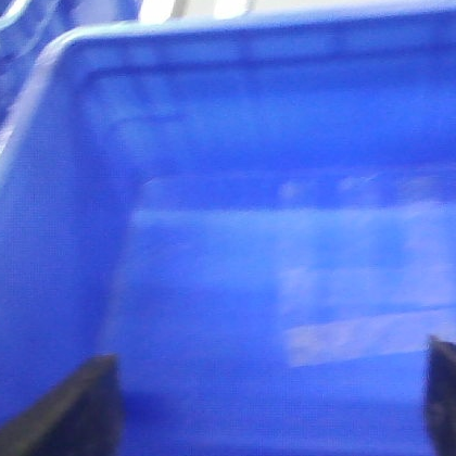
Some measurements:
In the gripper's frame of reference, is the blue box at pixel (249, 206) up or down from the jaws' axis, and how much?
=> Down: 6.9 cm
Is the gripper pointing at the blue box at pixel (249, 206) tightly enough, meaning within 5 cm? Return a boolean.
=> False
